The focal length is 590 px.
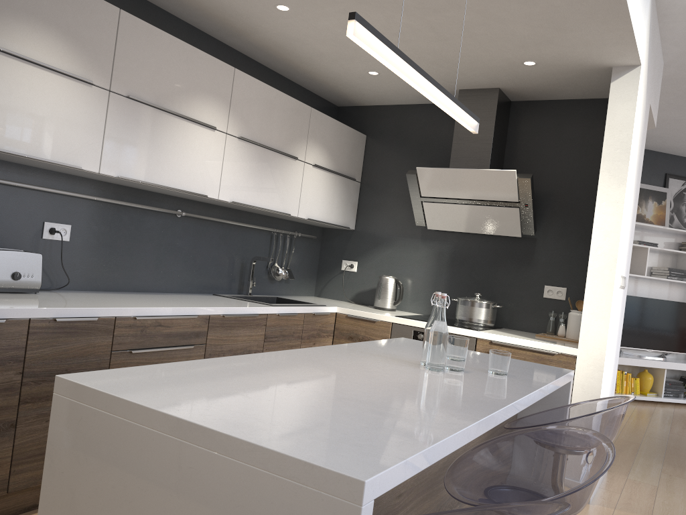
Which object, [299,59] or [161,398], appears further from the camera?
[299,59]

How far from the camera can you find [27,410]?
2.35 metres

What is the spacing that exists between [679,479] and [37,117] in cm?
442

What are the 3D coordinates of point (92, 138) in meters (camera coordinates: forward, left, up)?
(2.78, 1.17, 0.56)

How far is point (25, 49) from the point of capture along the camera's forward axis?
2.48 m

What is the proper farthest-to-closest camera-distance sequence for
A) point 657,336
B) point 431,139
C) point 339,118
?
point 657,336 > point 339,118 > point 431,139

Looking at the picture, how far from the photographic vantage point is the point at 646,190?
23.7ft

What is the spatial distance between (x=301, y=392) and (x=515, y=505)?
1.82 feet

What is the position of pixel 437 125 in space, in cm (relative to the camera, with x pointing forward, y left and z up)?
(464, -74, 103)

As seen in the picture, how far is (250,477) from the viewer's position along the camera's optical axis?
1.04 meters

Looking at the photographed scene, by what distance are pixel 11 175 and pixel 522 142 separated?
3.26 m

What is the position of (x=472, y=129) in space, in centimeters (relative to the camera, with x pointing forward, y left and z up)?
(230, -50, 49)

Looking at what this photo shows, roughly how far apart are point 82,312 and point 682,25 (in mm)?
4023

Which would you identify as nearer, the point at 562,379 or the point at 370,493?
the point at 370,493

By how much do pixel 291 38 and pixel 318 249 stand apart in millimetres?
1925

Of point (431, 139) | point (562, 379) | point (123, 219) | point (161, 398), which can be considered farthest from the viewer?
point (431, 139)

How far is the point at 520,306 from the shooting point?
4.22 metres

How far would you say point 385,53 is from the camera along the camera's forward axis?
165cm

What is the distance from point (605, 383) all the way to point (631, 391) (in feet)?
12.8

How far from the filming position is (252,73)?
4155 mm

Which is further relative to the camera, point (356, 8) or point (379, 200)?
point (379, 200)

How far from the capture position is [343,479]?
94 cm

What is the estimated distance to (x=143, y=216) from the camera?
347cm
